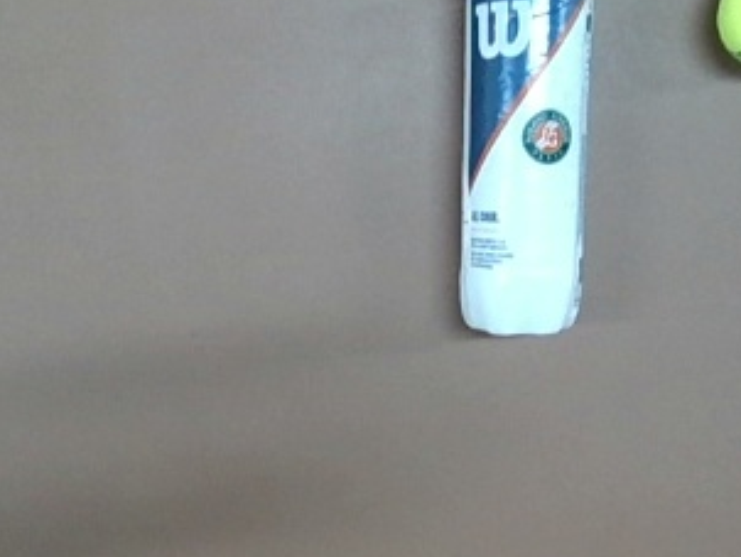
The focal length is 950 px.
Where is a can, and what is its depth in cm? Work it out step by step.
Pixel: (531, 6)
Edge pixels: (465, 145), (585, 148)
Apparent size = √((585 − 465)² + (148 − 145)²) = 120 px
True size ≈ 6.9 cm
Depth = focal length × true size ÷ apparent size = 950 × 6.9 ÷ 120 = 54.6 cm
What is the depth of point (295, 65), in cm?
59.7
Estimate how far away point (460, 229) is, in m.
0.619
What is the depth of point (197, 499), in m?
0.663
